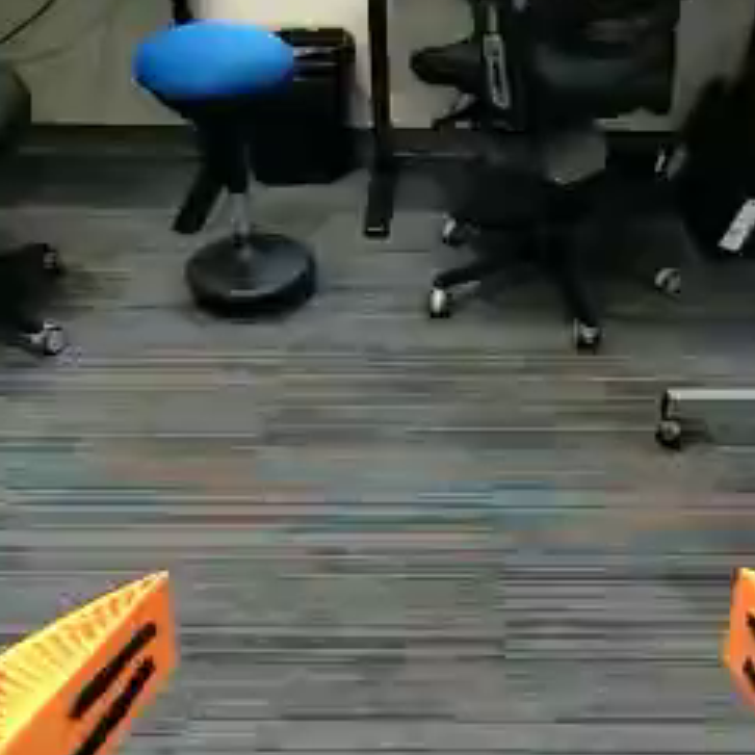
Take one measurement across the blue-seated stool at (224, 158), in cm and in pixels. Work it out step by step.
True size ~ 62.1 cm
Endpoints: (211, 24), (240, 312)
Size in pixels = sqrt((240 - 211)**2 + (312 - 24)**2) = 289 px
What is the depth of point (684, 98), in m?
2.395
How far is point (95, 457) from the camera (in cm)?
146.0
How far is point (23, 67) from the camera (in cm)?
243.3
